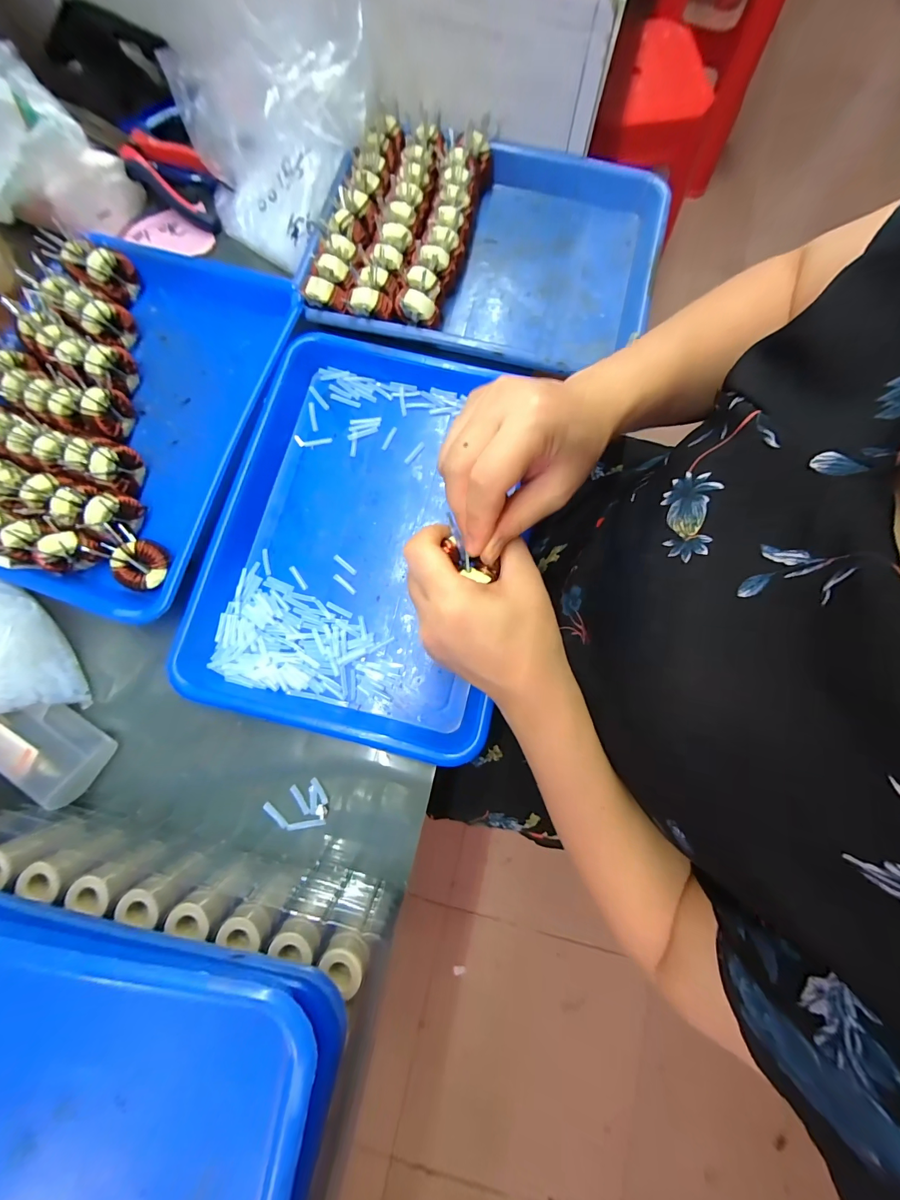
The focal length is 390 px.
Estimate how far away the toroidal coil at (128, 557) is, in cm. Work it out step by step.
Endpoints: (86, 534), (165, 578)
Physical size ≈ 7.5 cm
Apparent size = sqrt((165 - 86)^2 + (578 - 534)^2) = 90 px
Depth = focal length * physical size / apparent size = 390 * 7.5 / 90 = 32.5 cm
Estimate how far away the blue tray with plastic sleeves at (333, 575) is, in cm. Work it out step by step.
Endpoints: (333, 335), (333, 737)
Physical size ≈ 33.9 cm
Apparent size = 737 - 335 = 402 px
Depth = focal length * physical size / apparent size = 390 * 33.9 / 402 = 32.9 cm
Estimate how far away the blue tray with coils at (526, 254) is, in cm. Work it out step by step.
Endpoints: (306, 319), (669, 192)
Physical size ≈ 37.6 cm
Apparent size = sqrt((669 - 306)^2 + (319 - 192)^2) = 385 px
Depth = focal length * physical size / apparent size = 390 * 37.6 / 385 = 38.1 cm
